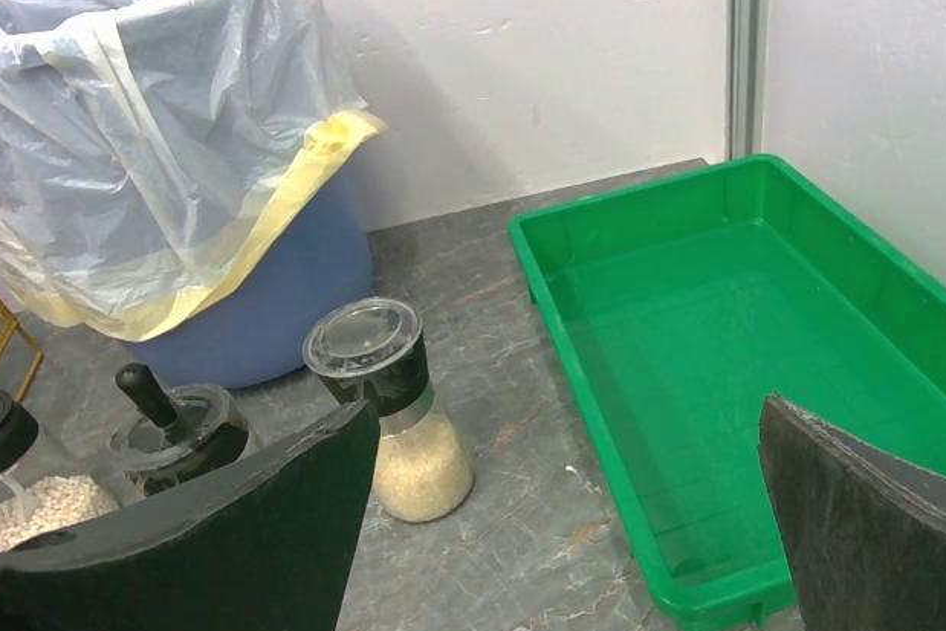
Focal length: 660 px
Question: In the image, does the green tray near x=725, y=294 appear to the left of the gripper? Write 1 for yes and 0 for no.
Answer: 0

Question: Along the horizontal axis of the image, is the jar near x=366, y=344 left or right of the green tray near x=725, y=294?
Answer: Left

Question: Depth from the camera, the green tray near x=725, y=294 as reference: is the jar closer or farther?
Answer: Closer

